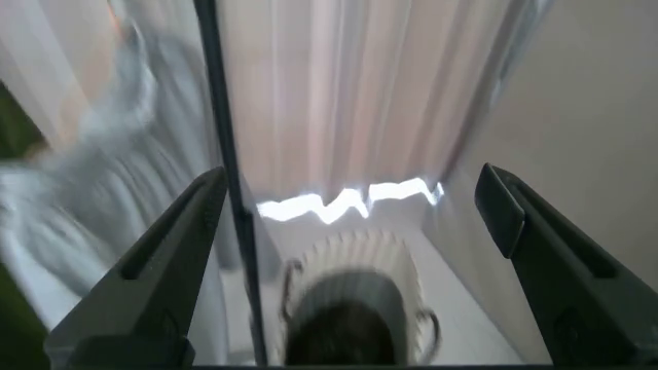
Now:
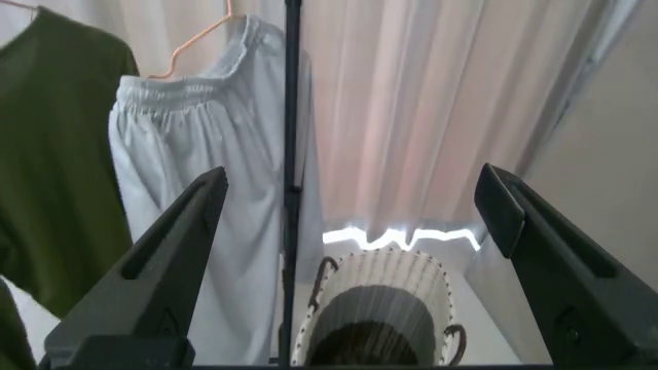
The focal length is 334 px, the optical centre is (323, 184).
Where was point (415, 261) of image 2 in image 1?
[380, 243]
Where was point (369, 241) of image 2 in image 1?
[325, 204]
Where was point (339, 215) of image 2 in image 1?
[293, 185]
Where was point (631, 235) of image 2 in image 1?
[573, 186]
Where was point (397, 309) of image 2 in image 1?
[365, 284]
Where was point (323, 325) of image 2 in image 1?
[295, 319]
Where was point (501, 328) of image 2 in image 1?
[459, 274]
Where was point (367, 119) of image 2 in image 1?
[310, 86]
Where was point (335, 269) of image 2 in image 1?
[301, 271]
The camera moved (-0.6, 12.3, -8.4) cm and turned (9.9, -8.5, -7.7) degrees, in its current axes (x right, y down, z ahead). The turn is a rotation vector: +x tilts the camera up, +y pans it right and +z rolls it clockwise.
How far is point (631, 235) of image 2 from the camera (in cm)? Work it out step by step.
In image 1: (573, 186)
Lens distortion: too large to triangulate
Depth ≈ 89.8 cm
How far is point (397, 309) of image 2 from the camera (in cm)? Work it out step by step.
In image 1: (365, 284)
Lens distortion: small
With the camera's turn undone = (365, 284) rotated by (-9.9, 8.5, 7.7) degrees = (402, 364)
Shift in y = 364 - 309 = 55 px
Pixels from centre = 364 - 184 = 180 px
Depth = (focal length × move down - pixels from centre × move ahead) / shift = (334 × 12.3 - 180 × (-8.4)) / 55 = (4108.2 - (-1512)) / 55 = 5620.2 / 55 = 102.2 cm
